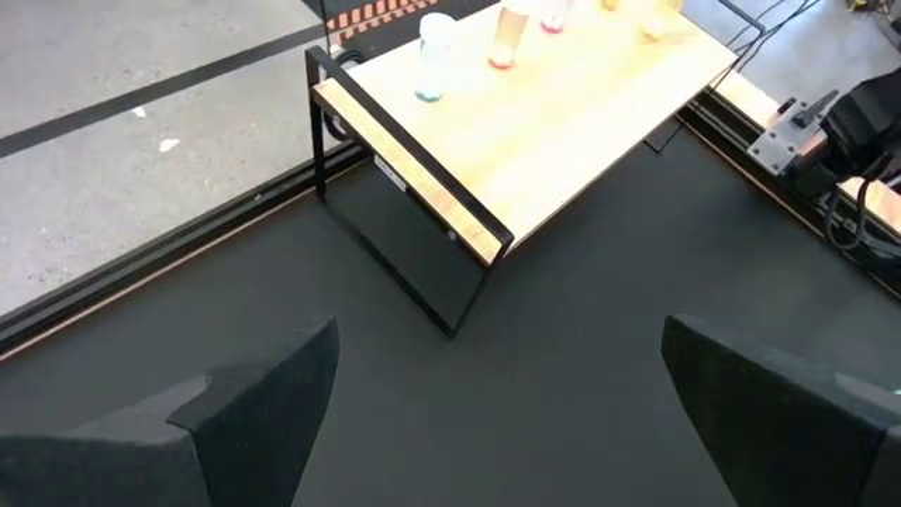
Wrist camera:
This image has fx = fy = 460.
[request] does the white cap seen at x=437, y=23 fall within 200mm of gripper tips
[reply] no
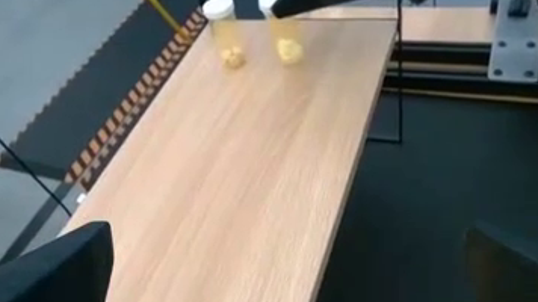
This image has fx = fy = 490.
[request] does the white-capped yellow bottle seen at x=219, y=5 fall within 200mm of gripper tips
[reply] no
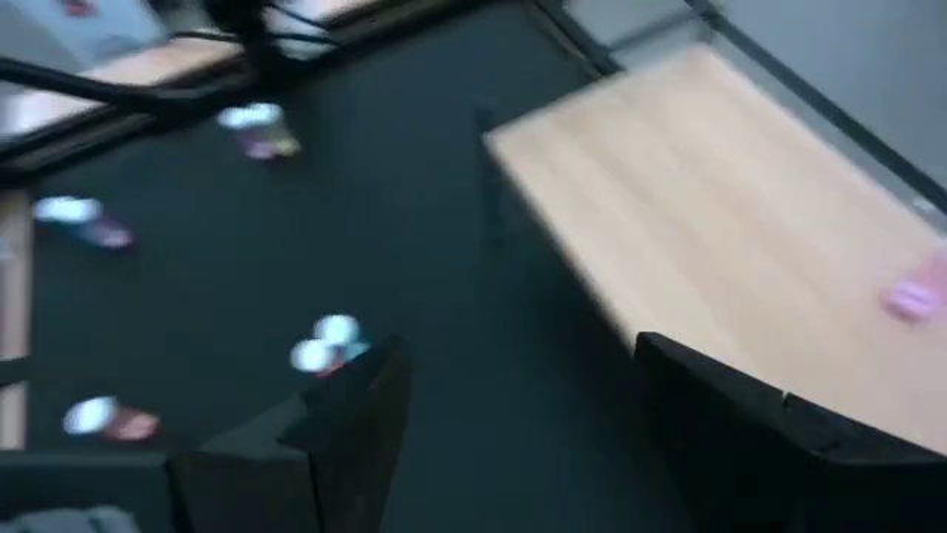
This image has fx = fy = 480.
[request] does the white cap seen at x=91, y=415 fall within 800mm of gripper tips
[reply] yes
